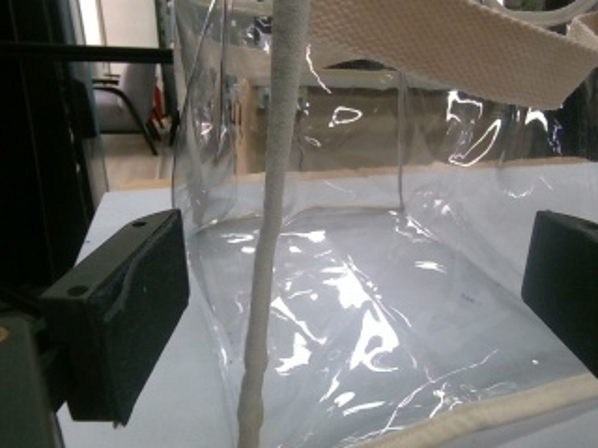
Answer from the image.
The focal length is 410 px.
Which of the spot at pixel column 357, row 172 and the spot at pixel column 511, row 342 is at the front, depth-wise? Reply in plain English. The closer one is the spot at pixel column 511, row 342.
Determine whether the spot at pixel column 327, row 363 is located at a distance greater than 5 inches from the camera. yep
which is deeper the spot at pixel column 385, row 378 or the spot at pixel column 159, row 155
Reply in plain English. The spot at pixel column 159, row 155 is farther.
